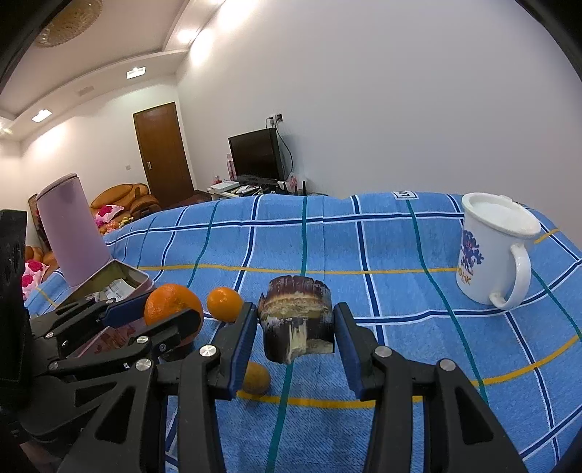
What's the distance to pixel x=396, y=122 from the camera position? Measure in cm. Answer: 94.7 cm
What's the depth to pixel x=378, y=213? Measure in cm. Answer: 28.1 cm
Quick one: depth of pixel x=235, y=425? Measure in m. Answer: 0.120 m
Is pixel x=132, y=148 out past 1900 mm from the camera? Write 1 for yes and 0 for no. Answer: 1
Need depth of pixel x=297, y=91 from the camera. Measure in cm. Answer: 132.1 cm
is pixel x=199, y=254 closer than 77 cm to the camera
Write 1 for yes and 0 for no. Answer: 1
